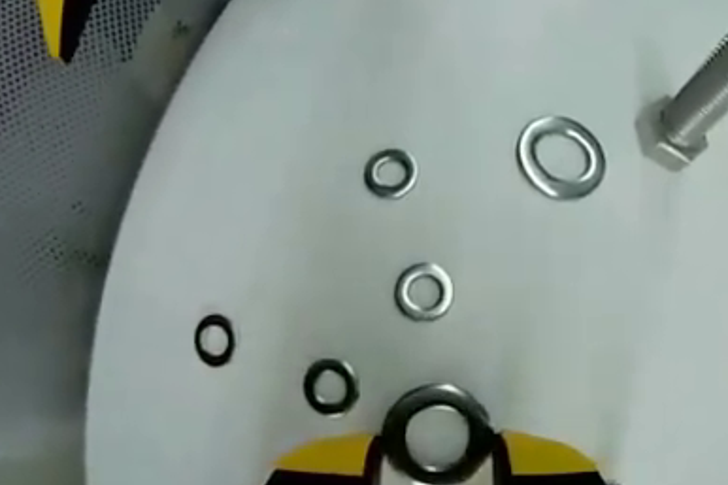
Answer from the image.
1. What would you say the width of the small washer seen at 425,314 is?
19 mm
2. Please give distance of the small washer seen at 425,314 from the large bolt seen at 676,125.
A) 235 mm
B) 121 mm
B
